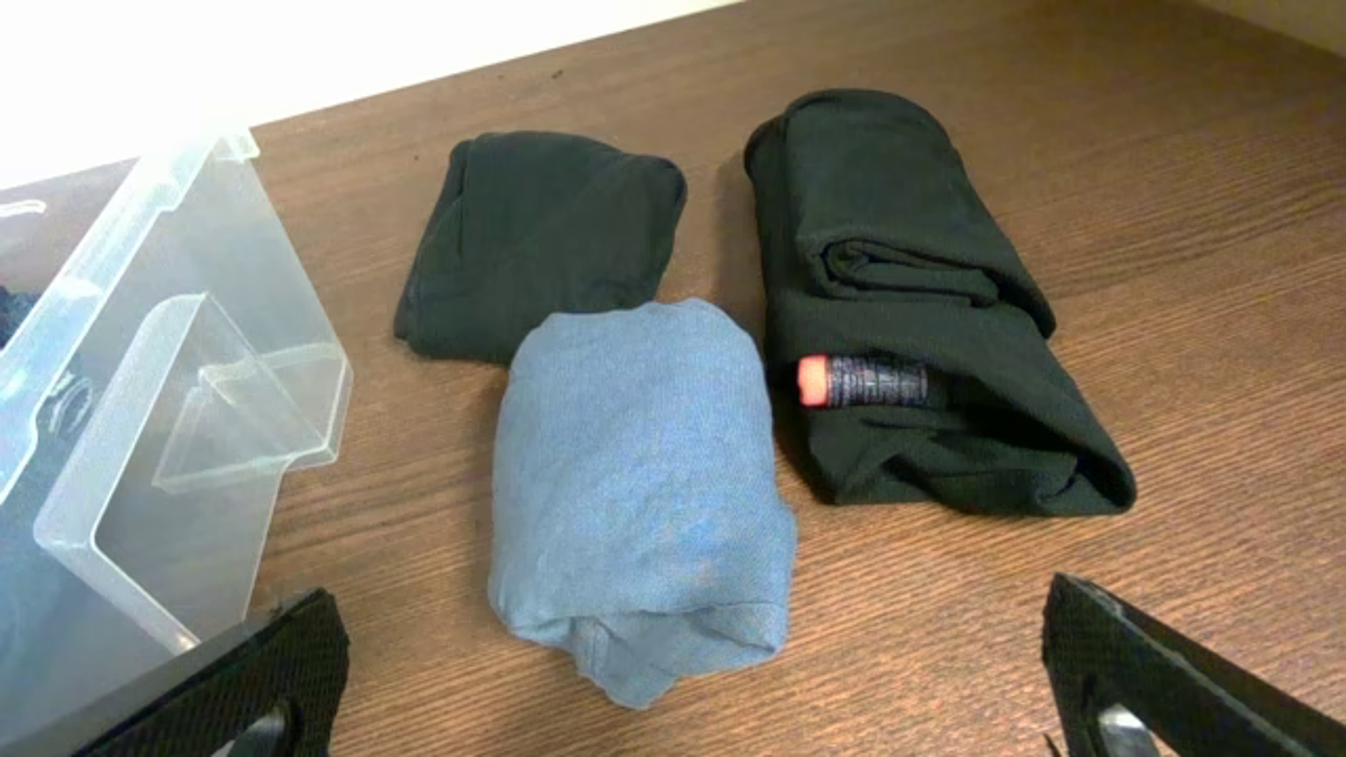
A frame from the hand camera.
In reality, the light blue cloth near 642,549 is 90 mm wide.
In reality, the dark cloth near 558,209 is 109 mm wide.
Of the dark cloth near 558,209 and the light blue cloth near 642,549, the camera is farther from the dark cloth.
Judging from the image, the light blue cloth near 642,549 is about 128 mm long.
